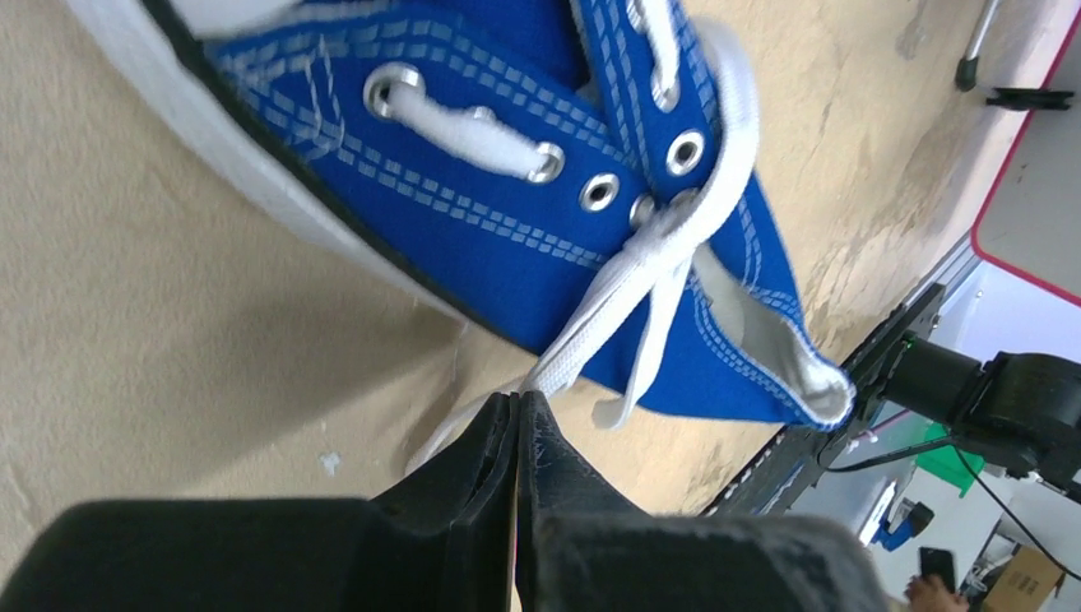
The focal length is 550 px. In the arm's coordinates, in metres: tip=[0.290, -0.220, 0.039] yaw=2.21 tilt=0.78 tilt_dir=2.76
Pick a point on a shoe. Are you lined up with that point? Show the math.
Shoe: at (505, 147)
Spot straight below the gripper: (461, 359)
Gap right in the image ≈ -0.013 m, after correcting for the viewing angle (in raw pixels, the point is right of the landing spot)
Gap up in the image ≈ 0.070 m
Image right, in the arm's axes = (cos(yaw), sin(yaw)) = (cos(2.21), sin(2.21)) = (-0.597, 0.803)
Image up, in the arm's axes = (-sin(yaw), cos(yaw)) = (-0.803, -0.597)
Move = gap right × image right + gap up × image up = -0.013 × (-0.597, 0.803) + 0.070 × (-0.803, -0.597) = (-0.048, -0.052) m
Goal = tip + move = (0.290, -0.220) + (-0.048, -0.052) = (0.242, -0.272) m
Distance to move = √((-0.048)² + (-0.052)²) = 0.071 m
Lined up (within 0.02 m)? 0.071 ≥ 0.02, so no
